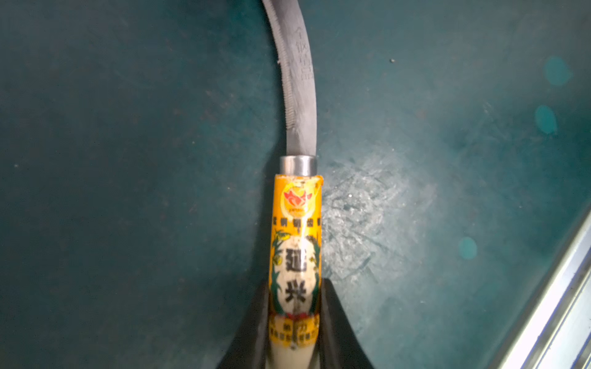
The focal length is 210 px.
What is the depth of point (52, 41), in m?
0.087
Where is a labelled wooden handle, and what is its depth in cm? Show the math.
Location: (296, 228)
Edges: (270, 261), (321, 262)
Span in the image = √((321 - 270)² + (262 - 261)²) = 51 px
Actual span ≈ 1.9 cm
Distance = focal length × actual span / span in the image = 210 × 1.9 / 51 = 7.8 cm
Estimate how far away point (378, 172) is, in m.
0.105
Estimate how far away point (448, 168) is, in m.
0.110
